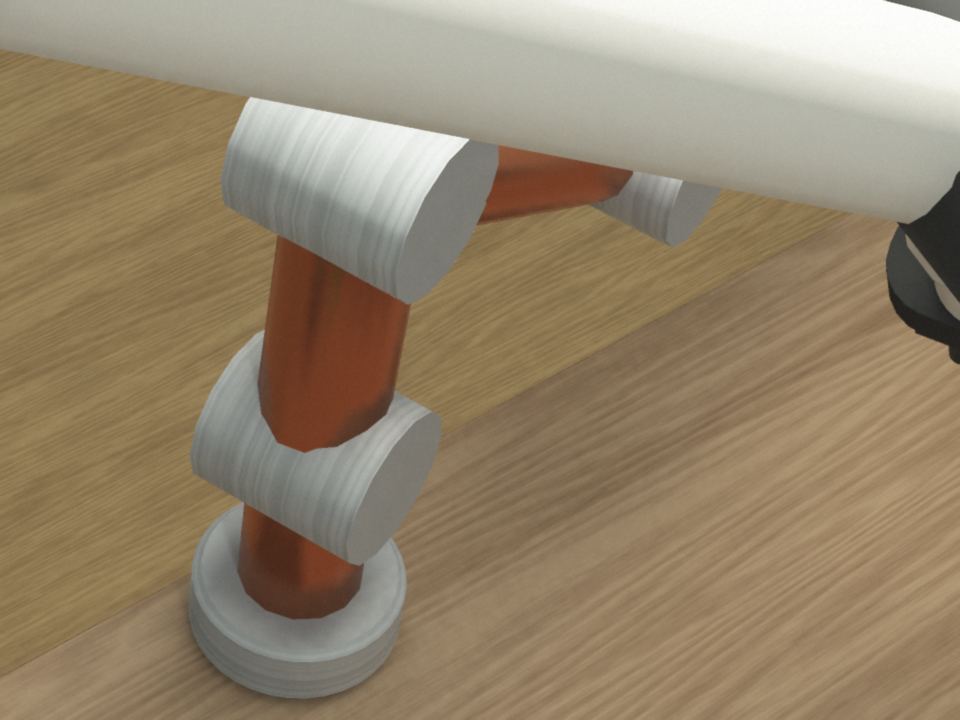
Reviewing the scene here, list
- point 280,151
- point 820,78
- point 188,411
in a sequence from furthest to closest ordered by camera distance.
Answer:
point 188,411
point 280,151
point 820,78

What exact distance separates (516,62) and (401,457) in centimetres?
38.8

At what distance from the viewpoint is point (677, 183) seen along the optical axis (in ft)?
3.592

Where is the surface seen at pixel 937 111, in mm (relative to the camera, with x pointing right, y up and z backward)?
(139, 76, -811)

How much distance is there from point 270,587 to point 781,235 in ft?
4.354

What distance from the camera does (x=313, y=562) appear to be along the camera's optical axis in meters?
1.139

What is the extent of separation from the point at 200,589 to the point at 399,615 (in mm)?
89

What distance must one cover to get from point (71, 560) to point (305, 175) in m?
1.128

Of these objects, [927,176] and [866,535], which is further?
[866,535]

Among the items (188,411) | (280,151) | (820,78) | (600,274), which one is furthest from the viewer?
(600,274)

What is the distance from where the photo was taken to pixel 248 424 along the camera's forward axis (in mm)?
1095

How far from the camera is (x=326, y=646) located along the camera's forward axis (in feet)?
3.803

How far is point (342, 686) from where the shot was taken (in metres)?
1.179

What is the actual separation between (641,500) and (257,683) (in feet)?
0.728

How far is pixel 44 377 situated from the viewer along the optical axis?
2.185 m

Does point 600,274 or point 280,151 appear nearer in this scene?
point 280,151

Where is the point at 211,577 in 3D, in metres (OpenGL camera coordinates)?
(-0.118, -0.096, -1.176)

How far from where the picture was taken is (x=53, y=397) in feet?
7.124

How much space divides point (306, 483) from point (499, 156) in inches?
6.31

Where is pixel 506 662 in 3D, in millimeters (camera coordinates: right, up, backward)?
(12, -137, -1210)

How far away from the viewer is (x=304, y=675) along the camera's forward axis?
1.164 metres

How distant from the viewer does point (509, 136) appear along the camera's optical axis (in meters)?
0.759
